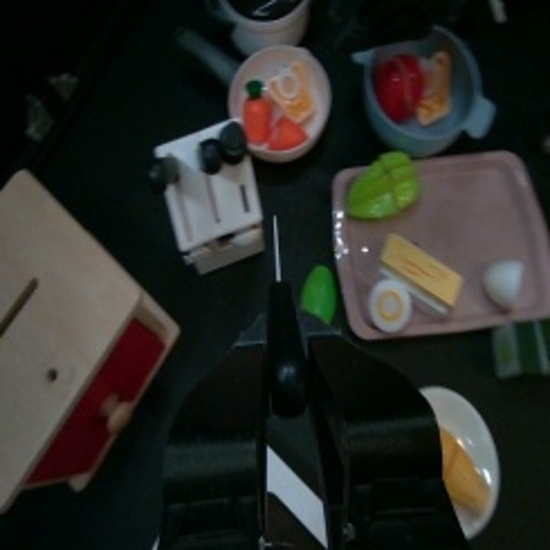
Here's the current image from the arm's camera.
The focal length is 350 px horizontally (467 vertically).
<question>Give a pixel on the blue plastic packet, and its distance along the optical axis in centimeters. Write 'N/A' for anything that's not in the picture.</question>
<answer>N/A</answer>
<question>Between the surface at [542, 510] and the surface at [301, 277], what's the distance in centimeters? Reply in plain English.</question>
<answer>The real-world distance between the surface at [542, 510] and the surface at [301, 277] is approximately 27.1 centimeters.</answer>
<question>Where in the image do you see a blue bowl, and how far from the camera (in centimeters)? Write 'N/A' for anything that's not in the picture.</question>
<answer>[414, 79], 37.7 centimeters</answer>
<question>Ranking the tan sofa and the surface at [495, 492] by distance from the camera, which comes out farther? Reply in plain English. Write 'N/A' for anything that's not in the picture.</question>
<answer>N/A</answer>
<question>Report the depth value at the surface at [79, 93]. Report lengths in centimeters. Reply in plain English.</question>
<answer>The surface at [79, 93] lies at roughly 44.1 centimeters from the camera.</answer>
